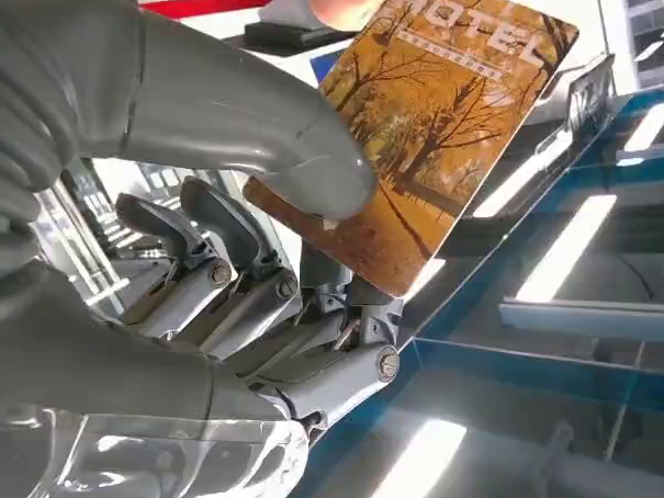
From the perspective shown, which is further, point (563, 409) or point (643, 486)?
point (563, 409)

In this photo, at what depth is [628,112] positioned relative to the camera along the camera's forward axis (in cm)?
455.9

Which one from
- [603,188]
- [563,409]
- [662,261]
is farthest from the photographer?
[603,188]

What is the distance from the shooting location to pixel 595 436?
1.919 m

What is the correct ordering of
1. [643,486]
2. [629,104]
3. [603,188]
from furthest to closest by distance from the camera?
[629,104] > [603,188] > [643,486]

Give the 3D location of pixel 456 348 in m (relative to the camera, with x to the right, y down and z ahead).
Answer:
(0.648, 0.518, 2.435)

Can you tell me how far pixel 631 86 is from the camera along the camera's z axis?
518.5 cm

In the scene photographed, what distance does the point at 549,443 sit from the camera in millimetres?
1960

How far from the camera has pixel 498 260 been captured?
307.5cm

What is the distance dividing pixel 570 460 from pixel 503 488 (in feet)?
0.988

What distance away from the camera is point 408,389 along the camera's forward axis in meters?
2.513

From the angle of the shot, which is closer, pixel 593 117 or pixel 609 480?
pixel 609 480

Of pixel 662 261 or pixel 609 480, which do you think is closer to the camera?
pixel 609 480

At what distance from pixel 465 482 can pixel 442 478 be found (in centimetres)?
9.6

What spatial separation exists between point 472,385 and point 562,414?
0.453 metres

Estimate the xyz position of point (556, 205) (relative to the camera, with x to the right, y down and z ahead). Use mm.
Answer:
(1819, -351, 3716)

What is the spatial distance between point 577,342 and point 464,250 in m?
1.359

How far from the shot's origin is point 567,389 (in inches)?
83.95

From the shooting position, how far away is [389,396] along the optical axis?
2.499 m

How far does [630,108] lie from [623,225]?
2.084m

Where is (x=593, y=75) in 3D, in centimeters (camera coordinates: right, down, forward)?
(253.4, -169.1, 442.4)

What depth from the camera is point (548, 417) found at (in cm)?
207.0

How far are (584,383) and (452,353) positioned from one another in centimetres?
64.4
